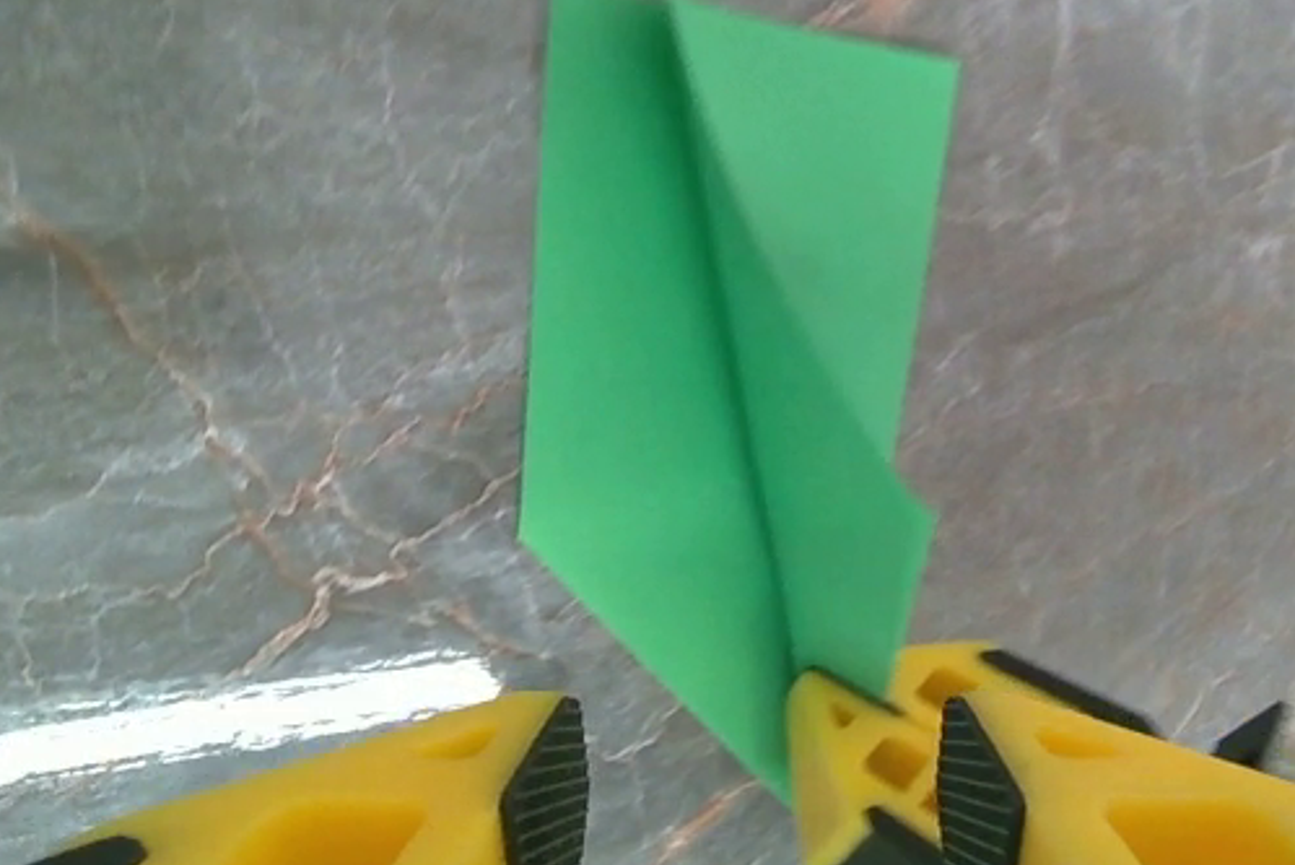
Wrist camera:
(1) How long is it, the green paper at (735, 216)? Give it in meters.
Solution: ~0.144 m
(2) How much distance separates the camera from the green paper at (735, 216)? Give it in meters.
Solution: ~0.185 m
